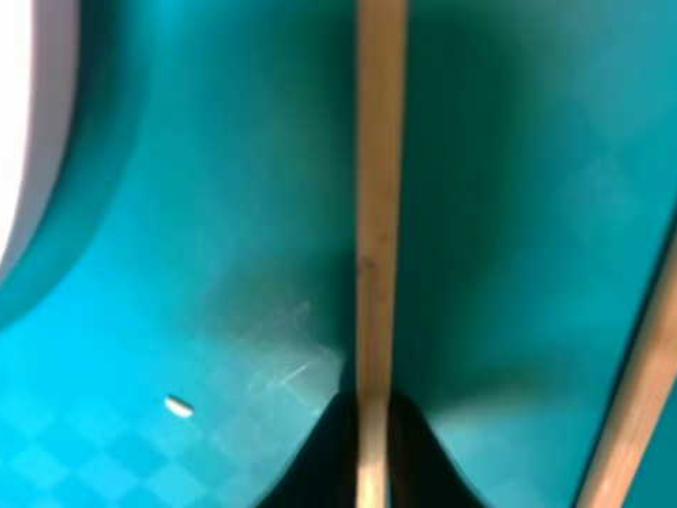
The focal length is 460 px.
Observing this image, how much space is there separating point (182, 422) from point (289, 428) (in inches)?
1.00

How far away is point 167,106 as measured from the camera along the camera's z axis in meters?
0.08

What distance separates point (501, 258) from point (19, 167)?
3.18 inches

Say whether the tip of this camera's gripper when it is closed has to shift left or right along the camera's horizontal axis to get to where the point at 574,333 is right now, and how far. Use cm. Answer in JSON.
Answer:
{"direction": "right", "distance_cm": 3.8}

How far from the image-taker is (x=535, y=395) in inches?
3.55

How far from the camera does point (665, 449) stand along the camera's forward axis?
0.294ft

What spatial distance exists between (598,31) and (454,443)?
8.2 cm

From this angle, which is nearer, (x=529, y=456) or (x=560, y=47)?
(x=560, y=47)

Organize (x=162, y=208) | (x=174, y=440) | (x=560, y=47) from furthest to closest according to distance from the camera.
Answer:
(x=174, y=440)
(x=162, y=208)
(x=560, y=47)

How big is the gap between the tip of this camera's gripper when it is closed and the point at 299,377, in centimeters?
1.7

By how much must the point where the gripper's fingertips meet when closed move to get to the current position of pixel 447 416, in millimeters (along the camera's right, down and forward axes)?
(17, 0, 1)

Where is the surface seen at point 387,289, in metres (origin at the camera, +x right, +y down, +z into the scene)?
(0.009, 0.007, 0.083)

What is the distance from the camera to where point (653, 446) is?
9.0cm

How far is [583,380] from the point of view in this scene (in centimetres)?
8.7

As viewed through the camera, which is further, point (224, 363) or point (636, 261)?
point (224, 363)

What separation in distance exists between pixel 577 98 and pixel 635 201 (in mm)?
20

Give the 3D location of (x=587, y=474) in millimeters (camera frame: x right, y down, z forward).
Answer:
(55, 48, 96)

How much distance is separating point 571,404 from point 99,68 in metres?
0.11

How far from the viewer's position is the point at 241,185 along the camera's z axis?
0.08 metres

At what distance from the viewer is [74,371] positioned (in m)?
0.11

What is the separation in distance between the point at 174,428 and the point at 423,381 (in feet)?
0.20

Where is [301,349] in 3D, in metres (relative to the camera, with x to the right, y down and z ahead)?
(-0.007, 0.019, 0.094)

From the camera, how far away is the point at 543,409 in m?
0.09

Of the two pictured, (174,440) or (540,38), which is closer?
(540,38)

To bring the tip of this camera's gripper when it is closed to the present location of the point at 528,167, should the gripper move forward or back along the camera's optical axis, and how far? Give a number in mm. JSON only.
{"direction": "back", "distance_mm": 21}

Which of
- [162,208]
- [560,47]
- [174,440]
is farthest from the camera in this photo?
[174,440]

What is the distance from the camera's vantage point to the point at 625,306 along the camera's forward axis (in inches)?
3.15
